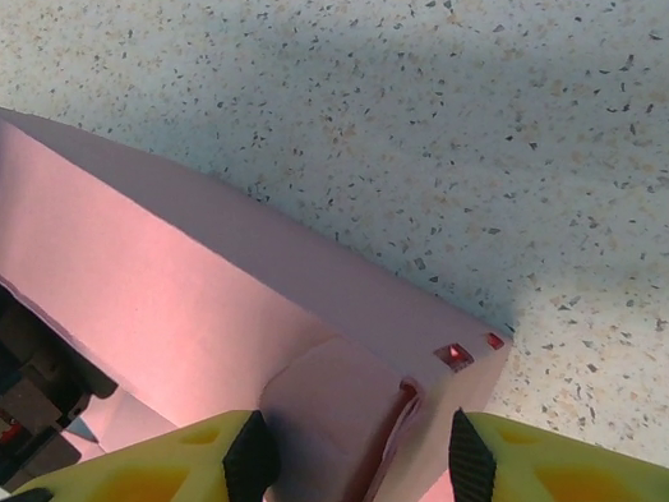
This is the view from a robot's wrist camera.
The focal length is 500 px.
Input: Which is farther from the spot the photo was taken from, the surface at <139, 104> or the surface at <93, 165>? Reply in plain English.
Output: Looks like the surface at <139, 104>.
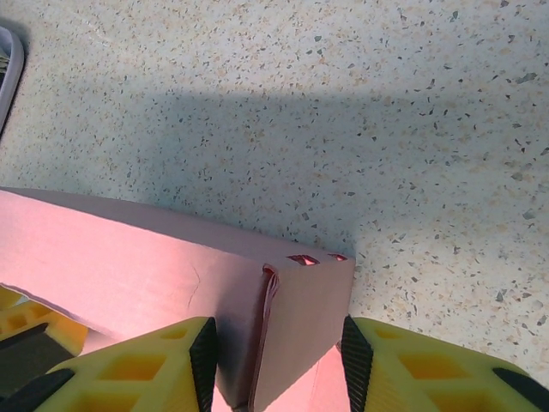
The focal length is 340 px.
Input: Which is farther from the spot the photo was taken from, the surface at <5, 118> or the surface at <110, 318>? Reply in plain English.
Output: Looks like the surface at <5, 118>.
